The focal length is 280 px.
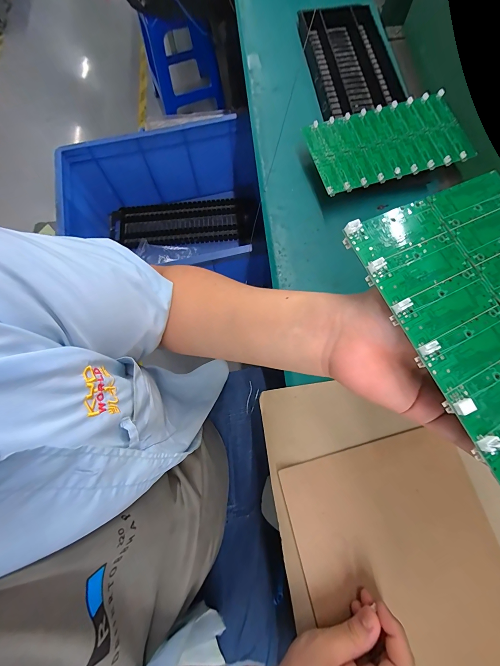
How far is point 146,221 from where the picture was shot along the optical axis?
0.90 meters

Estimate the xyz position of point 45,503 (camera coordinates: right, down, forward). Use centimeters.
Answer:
(-10.7, 9.0, 14.5)

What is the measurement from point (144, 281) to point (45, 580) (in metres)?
0.22

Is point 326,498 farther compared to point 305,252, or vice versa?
point 305,252

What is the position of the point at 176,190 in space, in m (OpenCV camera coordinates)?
(-0.236, -0.456, 0.880)

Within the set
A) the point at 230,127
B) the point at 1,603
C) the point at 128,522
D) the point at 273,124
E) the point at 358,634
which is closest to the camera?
the point at 1,603

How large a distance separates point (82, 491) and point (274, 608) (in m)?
0.47

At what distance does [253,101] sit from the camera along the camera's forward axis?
0.52 metres

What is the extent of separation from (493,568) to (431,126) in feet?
2.01

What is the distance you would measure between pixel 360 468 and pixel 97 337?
334 millimetres

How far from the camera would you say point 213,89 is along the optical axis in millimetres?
1354

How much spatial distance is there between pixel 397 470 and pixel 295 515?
13.8 centimetres

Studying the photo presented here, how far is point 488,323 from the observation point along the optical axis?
166 mm

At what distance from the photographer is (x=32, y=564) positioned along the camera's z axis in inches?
5.42

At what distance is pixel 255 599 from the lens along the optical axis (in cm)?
45.0

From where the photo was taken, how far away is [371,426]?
0.35 m

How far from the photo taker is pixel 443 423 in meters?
0.18

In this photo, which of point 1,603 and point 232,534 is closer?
point 1,603

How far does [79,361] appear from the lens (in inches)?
7.08

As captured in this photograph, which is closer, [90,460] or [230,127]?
[90,460]

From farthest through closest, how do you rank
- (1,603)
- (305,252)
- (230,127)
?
(230,127), (305,252), (1,603)

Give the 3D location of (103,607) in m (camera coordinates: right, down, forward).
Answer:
(-0.100, 0.189, 0.189)
